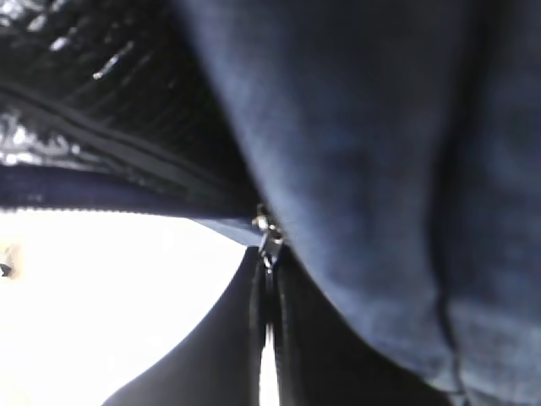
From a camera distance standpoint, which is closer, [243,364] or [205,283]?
[243,364]

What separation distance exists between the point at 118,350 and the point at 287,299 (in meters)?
0.181

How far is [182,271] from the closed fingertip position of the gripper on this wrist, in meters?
0.128

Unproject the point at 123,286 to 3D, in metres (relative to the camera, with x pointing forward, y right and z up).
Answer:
(0.252, -0.090, -0.060)

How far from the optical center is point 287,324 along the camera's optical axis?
3.15 inches

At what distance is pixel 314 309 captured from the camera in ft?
0.277

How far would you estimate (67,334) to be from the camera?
254 millimetres

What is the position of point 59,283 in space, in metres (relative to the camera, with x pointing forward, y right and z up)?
(0.278, -0.142, -0.064)

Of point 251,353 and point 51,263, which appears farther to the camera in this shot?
point 51,263

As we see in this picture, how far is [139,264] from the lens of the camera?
10.03 inches

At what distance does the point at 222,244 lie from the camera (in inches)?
9.16

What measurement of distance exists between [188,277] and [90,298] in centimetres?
7.4

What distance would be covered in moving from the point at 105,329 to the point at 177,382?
0.680 ft

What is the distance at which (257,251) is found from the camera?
113 millimetres

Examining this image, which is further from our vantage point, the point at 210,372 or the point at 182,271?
the point at 182,271

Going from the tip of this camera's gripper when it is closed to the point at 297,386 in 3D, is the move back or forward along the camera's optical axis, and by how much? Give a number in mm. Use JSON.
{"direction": "back", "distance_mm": 62}

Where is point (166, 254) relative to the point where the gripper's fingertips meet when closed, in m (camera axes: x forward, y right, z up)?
(0.128, -0.063, -0.014)

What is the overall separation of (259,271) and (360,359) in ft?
0.128

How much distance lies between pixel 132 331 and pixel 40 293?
92 millimetres

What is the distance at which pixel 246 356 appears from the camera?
0.068m

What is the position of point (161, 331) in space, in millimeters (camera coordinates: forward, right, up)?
(224, -60, -77)

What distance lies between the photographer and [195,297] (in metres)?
0.225

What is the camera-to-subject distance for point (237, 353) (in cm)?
6.9

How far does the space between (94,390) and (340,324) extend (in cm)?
20.1
